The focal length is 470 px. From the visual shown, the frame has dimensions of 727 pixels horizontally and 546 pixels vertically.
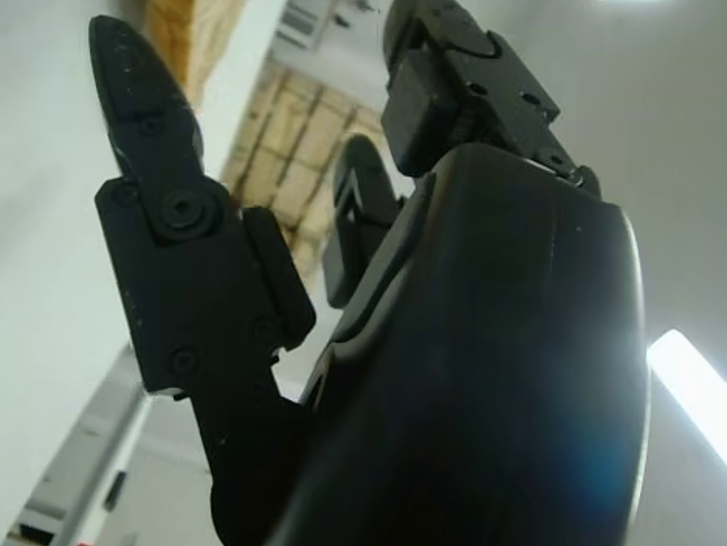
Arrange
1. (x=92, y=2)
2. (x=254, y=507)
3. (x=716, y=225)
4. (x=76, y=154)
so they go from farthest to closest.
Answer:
(x=716, y=225) > (x=76, y=154) > (x=92, y=2) > (x=254, y=507)

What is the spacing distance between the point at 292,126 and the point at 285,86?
0.302m

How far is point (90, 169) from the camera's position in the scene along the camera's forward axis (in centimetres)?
18.5

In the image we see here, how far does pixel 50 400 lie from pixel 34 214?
20.0cm

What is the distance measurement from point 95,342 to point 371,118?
3.490m

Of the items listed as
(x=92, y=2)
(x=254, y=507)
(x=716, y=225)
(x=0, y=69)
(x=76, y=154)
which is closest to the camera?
(x=254, y=507)

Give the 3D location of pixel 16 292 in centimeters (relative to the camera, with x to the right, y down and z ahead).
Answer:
(-13.6, 0.8, 17.0)

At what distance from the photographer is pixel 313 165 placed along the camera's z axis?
372.8 centimetres

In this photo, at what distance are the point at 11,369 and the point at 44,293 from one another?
0.133 ft

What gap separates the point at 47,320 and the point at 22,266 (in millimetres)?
65

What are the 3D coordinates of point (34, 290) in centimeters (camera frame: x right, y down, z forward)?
(-14.0, 0.8, 18.7)

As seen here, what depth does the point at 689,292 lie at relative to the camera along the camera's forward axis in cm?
245.1

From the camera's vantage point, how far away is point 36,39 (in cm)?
11.2

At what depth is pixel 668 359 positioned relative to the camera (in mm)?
2272

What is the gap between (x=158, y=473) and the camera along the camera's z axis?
3.493 metres

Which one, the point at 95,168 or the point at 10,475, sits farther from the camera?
the point at 10,475

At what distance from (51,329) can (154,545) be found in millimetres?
3841

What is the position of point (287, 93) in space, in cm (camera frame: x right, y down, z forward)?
(-58.3, -137.7, 349.6)

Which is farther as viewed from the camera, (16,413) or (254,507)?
(16,413)

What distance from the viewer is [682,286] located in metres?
2.475

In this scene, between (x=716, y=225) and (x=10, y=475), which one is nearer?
(x=10, y=475)

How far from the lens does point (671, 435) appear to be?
243.7 centimetres

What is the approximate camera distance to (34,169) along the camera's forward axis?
0.141 meters
